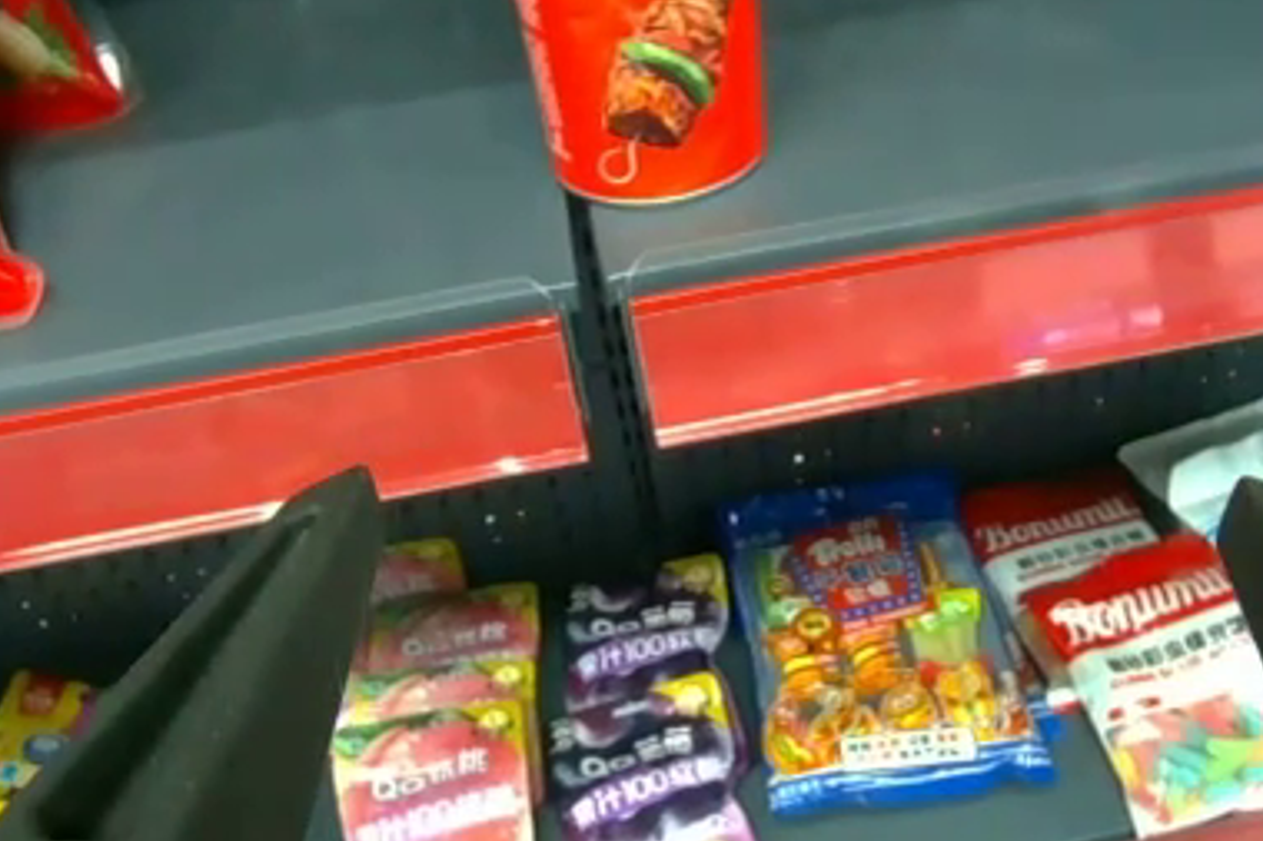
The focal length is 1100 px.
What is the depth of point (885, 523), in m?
0.717
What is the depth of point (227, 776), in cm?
8.6
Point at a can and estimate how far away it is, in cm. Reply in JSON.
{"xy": [636, 8], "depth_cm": 27.4}
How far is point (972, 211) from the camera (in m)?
0.290
